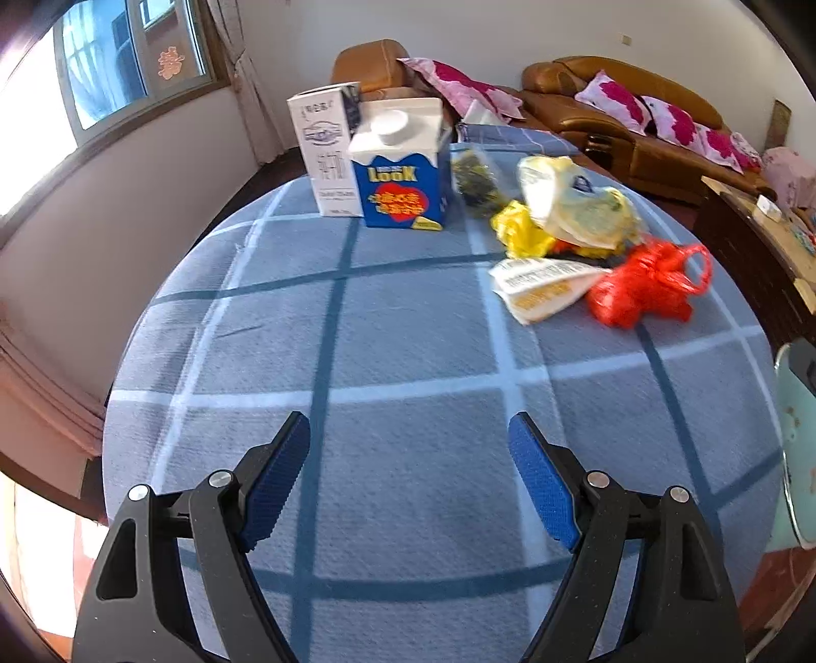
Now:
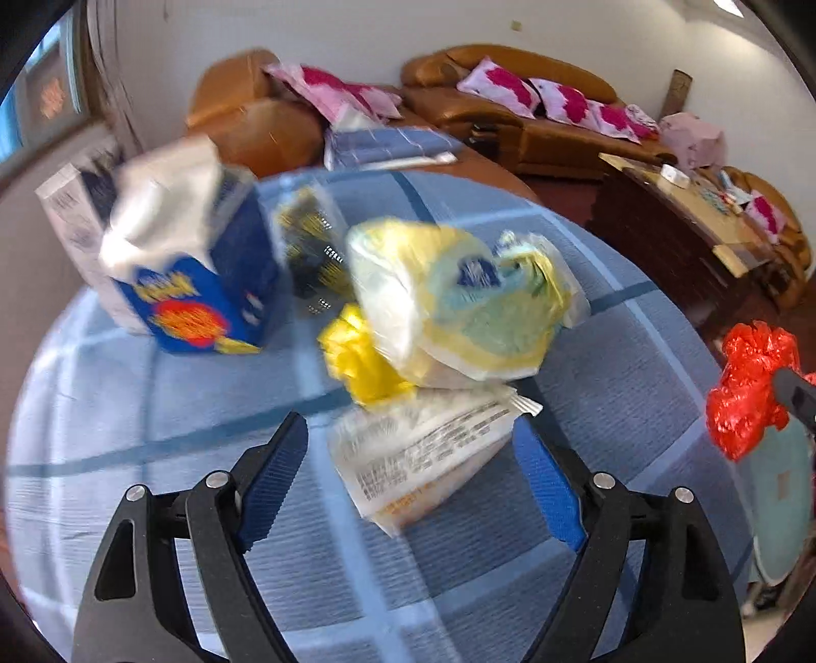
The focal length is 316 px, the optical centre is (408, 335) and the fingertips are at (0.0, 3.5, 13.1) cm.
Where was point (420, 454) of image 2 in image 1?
[544, 273]
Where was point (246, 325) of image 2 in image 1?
[439, 211]
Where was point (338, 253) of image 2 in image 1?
[496, 185]
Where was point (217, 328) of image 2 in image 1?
[419, 208]
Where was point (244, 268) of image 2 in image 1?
[444, 176]
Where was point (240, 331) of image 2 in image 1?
[434, 214]
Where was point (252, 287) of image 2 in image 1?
[445, 191]
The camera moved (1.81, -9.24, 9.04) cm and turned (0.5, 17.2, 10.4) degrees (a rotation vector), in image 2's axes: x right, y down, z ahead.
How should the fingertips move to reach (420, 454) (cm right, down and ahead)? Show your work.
In image 1: (544, 273)
Lens distortion: too large to triangulate
Estimated depth ~ 11.1 cm
Right of the camera ~ 0.5 cm
Down from the camera ~ 4.4 cm
Offset = (right, down, depth) - fingertips = (0.5, 4.4, 11.1) - (0.0, 3.5, 13.1) = (0.5, 0.9, -2.0) cm
Between the fingers? yes
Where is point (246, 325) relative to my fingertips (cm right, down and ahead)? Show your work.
In image 1: (439, 211)
Lens distortion: too large to triangulate
Estimated depth ~ 14.9 cm
Right of the camera ~ -8.4 cm
Down from the camera ~ -0.6 cm
Offset = (right, down, depth) - fingertips = (-8.4, -0.6, 14.9) - (0.0, 3.5, 13.1) = (-8.4, -4.1, 1.8) cm
Between the fingers? no
